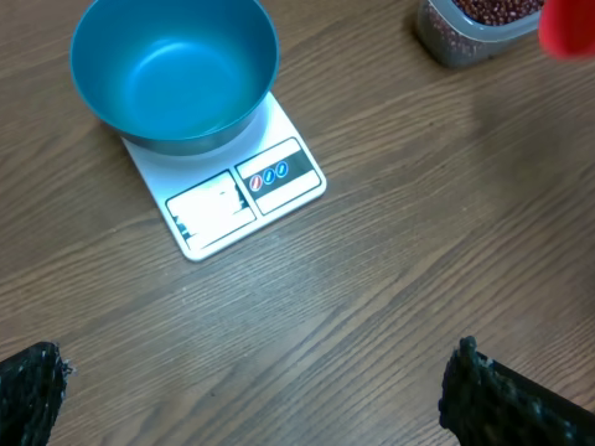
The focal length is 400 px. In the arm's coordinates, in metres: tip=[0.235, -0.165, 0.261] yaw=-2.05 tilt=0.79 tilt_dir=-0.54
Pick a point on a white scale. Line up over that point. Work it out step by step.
White scale: pixel (227, 190)
Where the gripper would land: (239, 364)
Error right in the image ≈ -0.015 m
Error up in the image ≈ 0.153 m
Image right, in the arm's axes = (cos(yaw), sin(yaw)) = (cos(-2.05), sin(-2.05)) = (-0.461, -0.887)
Image up, in the arm's axes = (-sin(yaw), cos(yaw)) = (0.887, -0.461)
Move = error right × image right + error up × image up = -0.015 × (-0.461, -0.887) + 0.153 × (0.887, -0.461) = (0.143, -0.057) m
New position = tip + move = (0.235, -0.165) + (0.143, -0.057) = (0.378, -0.222) m
Distance to move = √(0.143² + (-0.057)²) = 0.154 m
Lined up already (within 0.02 m)? 0.154 ≥ 0.02, so no
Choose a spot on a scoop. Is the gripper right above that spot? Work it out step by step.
Scoop: pixel (585, 25)
Where the gripper would land: (239, 364)
Error right in the image ≈ 0.241 m
Error up in the image ≈ 0.232 m
Image right, in the arm's axes = (cos(yaw), sin(yaw)) = (cos(-2.05), sin(-2.05)) = (-0.461, -0.887)
Image up, in the arm's axes = (-sin(yaw), cos(yaw)) = (0.887, -0.461)
Move = error right × image right + error up × image up = 0.241 × (-0.461, -0.887) + 0.232 × (0.887, -0.461) = (0.095, -0.321) m
New position = tip + move = (0.235, -0.165) + (0.095, -0.321) = (0.330, -0.486) m
Distance to move = √(0.095² + (-0.321)²) = 0.335 m
Lined up (within 0.02 m)? 0.335 ≥ 0.02, so no
